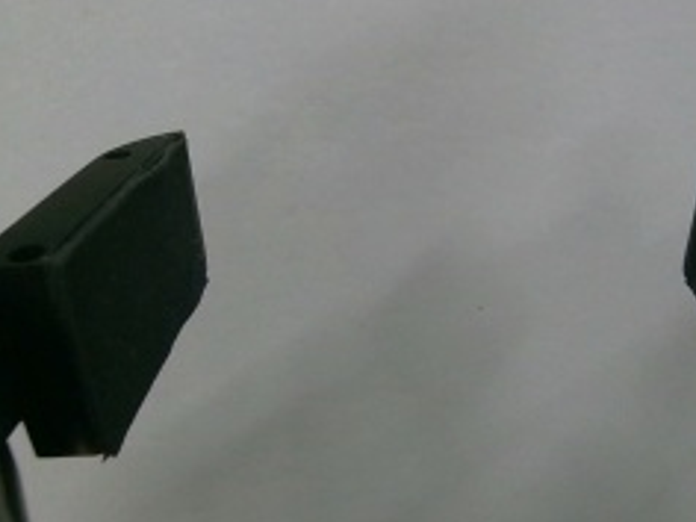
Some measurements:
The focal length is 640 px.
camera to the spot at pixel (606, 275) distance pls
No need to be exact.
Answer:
13 cm
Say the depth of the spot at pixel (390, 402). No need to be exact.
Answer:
13 cm
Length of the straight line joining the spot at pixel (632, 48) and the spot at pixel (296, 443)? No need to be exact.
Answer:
12 cm
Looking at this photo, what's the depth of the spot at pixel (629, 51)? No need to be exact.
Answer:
15 cm
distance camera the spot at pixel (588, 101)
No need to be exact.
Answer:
15 cm
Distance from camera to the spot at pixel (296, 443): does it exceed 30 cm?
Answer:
no
